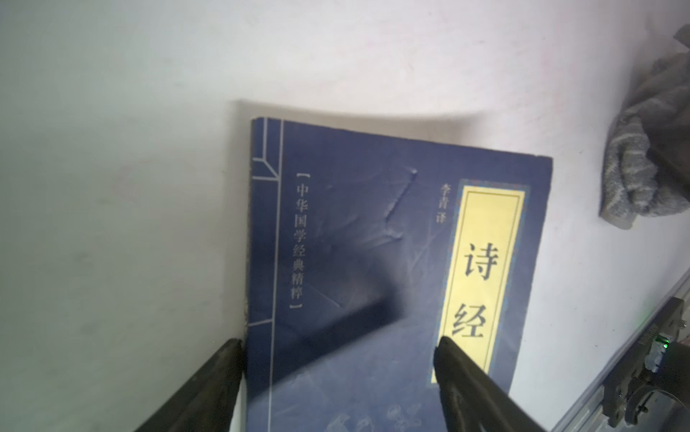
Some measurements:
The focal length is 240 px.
Q: Which one is less deep in the scene, pixel 235,28 or pixel 373,74?
A: Pixel 235,28.
Q: How far off is the blue book near 373,224 from whoever took this picture? Round it.
A: 9 centimeters.
Q: Less than 16 centimeters from the camera: is that where pixel 83,207 is?
A: Yes.
